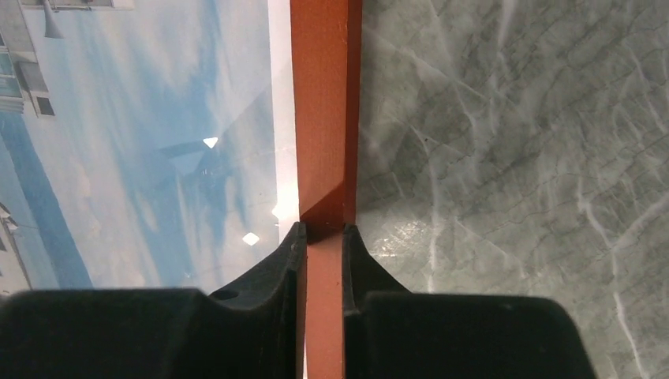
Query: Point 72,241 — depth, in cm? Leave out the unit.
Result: 21.6
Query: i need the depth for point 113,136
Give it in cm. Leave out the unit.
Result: 17.6
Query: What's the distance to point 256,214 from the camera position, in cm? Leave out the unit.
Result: 17.3
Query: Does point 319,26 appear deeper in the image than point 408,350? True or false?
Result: True.
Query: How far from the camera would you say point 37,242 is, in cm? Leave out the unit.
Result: 22.7
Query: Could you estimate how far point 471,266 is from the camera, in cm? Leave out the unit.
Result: 15.6
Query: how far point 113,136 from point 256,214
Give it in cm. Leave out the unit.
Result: 8.6
